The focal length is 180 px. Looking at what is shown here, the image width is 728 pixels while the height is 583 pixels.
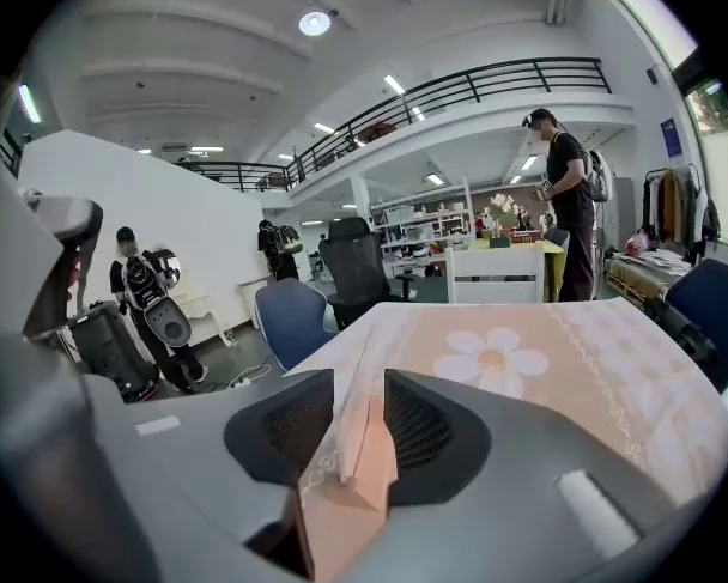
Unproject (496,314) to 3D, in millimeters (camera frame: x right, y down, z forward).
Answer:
(302, 55, 360)

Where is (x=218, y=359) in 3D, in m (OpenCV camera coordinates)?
(-1.733, 0.839, 1.752)

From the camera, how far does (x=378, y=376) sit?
0.287 m

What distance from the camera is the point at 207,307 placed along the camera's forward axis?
178.5cm

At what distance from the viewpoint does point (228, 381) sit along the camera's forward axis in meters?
1.401

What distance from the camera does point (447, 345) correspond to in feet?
1.023

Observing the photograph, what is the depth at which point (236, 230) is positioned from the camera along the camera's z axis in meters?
2.397

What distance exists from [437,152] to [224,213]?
4.009 meters

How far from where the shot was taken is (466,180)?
94.24 inches

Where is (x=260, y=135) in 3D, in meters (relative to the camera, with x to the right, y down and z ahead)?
(-3.527, -5.251, 4.379)

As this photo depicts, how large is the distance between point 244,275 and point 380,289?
2.236 metres

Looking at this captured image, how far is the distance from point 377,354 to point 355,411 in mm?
128

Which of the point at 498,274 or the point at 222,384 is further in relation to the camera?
the point at 222,384

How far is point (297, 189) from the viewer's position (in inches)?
166.56

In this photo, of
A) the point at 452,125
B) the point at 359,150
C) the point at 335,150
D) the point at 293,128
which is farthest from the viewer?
the point at 293,128

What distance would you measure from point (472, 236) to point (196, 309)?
4099 mm

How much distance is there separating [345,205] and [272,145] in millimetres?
3494

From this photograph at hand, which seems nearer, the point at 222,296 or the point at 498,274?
the point at 498,274

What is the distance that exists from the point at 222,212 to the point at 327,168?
8.114 feet

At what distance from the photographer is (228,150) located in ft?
14.955

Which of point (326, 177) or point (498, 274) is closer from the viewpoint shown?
point (498, 274)

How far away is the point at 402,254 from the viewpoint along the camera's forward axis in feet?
13.141

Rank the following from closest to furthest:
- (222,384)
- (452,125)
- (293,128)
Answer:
(222,384)
(452,125)
(293,128)
